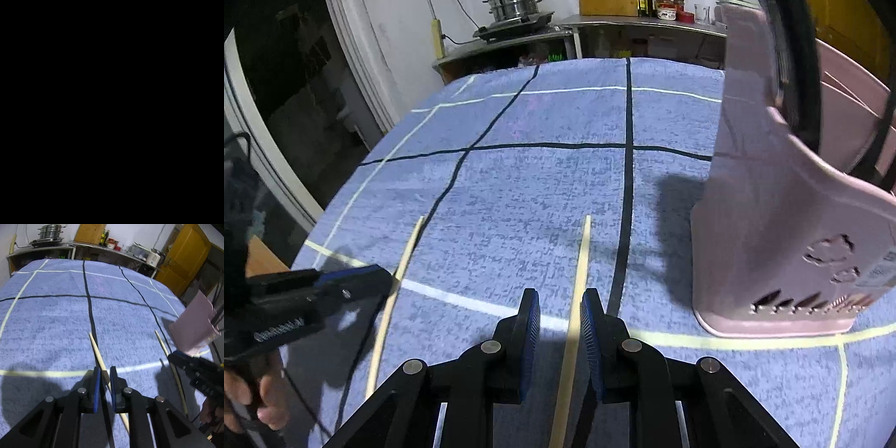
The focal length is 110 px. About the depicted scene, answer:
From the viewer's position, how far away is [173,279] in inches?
51.89

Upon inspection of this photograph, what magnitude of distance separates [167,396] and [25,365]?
22.2 centimetres

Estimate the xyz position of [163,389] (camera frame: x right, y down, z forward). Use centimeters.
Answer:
(9.1, 8.8, 14.8)

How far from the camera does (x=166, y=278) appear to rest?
1.299 m

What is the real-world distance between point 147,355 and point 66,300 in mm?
182

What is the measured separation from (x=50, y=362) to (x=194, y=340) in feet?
0.921

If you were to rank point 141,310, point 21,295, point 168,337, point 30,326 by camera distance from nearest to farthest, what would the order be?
point 30,326 → point 21,295 → point 168,337 → point 141,310

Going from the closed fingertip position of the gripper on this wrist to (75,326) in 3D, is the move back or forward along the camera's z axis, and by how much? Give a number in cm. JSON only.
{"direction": "forward", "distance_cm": 3.1}

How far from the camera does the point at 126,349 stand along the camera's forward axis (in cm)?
16.9

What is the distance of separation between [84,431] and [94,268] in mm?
442

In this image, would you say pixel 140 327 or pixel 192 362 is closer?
pixel 192 362

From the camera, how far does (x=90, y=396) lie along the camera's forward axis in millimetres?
70

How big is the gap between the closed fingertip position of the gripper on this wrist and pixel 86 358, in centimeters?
2.9

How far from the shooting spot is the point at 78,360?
13.0cm

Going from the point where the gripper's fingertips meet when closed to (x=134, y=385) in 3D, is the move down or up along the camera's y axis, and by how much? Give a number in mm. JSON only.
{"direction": "down", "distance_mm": 27}

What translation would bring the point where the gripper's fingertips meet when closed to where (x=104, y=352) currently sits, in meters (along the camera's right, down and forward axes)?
(-0.001, -0.018, 0.023)

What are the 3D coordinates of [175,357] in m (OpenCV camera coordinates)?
(0.110, 0.034, 0.155)

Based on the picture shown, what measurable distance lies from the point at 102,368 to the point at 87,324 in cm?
7.7

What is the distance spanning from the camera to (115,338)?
0.566 ft

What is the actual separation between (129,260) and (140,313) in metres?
1.415

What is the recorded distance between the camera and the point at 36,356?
0.361 feet

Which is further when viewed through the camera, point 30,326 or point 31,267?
point 31,267

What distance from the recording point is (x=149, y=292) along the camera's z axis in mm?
358

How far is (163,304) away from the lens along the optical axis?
34.7 centimetres

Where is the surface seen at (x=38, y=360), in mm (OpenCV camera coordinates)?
(-92, 30, 109)

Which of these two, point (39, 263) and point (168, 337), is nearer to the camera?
point (168, 337)

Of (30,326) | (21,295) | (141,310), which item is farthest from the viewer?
(141,310)
